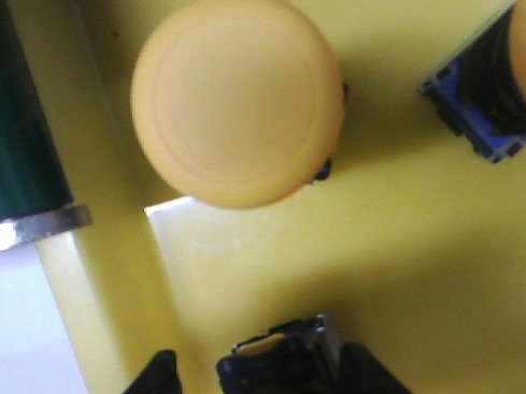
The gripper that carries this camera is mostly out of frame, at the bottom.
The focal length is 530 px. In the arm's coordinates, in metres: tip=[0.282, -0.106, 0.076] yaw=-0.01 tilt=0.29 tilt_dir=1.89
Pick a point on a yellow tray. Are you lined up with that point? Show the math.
Yellow tray: at (450, 260)
Where the gripper would land: (267, 390)
Error right in the picture ≈ 0.055 m
Error up in the picture ≈ 0.022 m
Picture right, in the arm's axes = (cos(yaw), sin(yaw)) = (cos(-0.01), sin(-0.01)) = (1.000, -0.010)
Picture up, in the arm's axes = (-sin(yaw), cos(yaw)) = (0.010, 1.000)
Move = error right · picture right + error up · picture up = 0.055 · (1.000, -0.010) + 0.022 · (0.010, 1.000) = (0.055, 0.021) m
New position = tip + move = (0.282, -0.106) + (0.055, 0.021) = (0.337, -0.085) m
Length of the move = √(0.055² + 0.021²) = 0.059 m
Lined up (within 0.02 m)? 0.059 ≥ 0.02, so no
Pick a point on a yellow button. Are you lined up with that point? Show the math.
Yellow button: at (238, 104)
Where the gripper would land: (267, 390)
Error right in the picture ≈ -0.003 m
Error up in the picture ≈ 0.059 m
Picture right, in the arm's axes = (cos(yaw), sin(yaw)) = (cos(-0.01), sin(-0.01)) = (1.000, -0.010)
Picture up, in the arm's axes = (-sin(yaw), cos(yaw)) = (0.010, 1.000)
Move = error right · picture right + error up · picture up = -0.003 · (1.000, -0.010) + 0.059 · (0.010, 1.000) = (-0.002, 0.059) m
New position = tip + move = (0.282, -0.106) + (-0.002, 0.059) = (0.280, -0.047) m
Length of the move = √((-0.002)² + 0.059²) = 0.059 m
Lined up (within 0.02 m)? 0.059 ≥ 0.02, so no
